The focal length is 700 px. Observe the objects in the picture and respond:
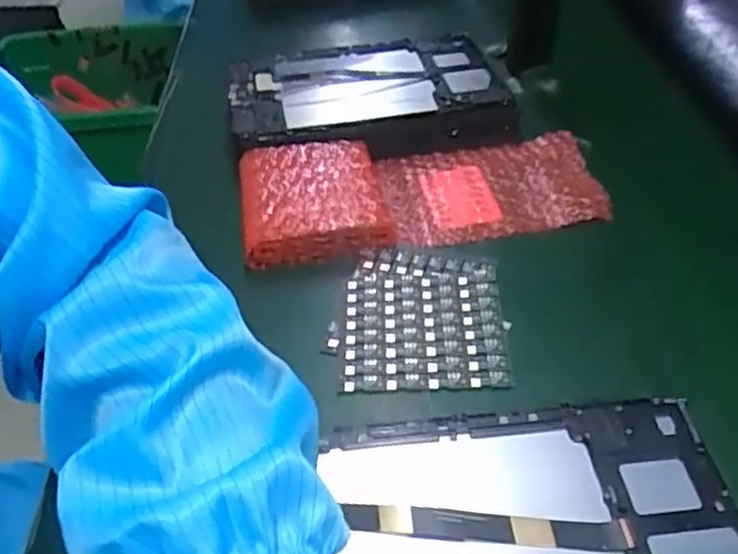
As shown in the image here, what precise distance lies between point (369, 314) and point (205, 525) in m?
0.240

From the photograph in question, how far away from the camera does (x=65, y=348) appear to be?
277 millimetres

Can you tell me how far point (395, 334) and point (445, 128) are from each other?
0.243 metres

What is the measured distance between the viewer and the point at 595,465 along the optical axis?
345 mm

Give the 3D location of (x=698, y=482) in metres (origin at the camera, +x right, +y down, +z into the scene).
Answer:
(0.161, 0.100, 0.333)

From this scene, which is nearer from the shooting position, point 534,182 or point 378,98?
point 534,182

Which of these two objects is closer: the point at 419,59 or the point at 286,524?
the point at 286,524

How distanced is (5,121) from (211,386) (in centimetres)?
14.5

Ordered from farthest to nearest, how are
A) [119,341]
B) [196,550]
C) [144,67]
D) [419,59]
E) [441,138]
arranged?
[144,67] → [419,59] → [441,138] → [119,341] → [196,550]

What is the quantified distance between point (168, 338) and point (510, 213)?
327 millimetres

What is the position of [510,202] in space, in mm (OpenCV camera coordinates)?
(111, -59, 548)

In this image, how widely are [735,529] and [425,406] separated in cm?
16.5

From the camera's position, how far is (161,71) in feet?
4.587

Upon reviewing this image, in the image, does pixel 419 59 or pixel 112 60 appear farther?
pixel 112 60

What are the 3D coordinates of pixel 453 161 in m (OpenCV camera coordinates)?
(0.073, -0.099, 0.596)

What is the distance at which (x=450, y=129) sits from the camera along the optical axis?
2.019 ft

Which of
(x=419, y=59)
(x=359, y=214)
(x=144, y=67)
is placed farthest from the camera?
(x=144, y=67)

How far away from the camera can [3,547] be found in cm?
46.9

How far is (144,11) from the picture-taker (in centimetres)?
182.2

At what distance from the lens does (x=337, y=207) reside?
53.1cm

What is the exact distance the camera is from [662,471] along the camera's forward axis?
0.340 metres

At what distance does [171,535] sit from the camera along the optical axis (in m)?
0.236

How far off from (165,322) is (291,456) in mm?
78
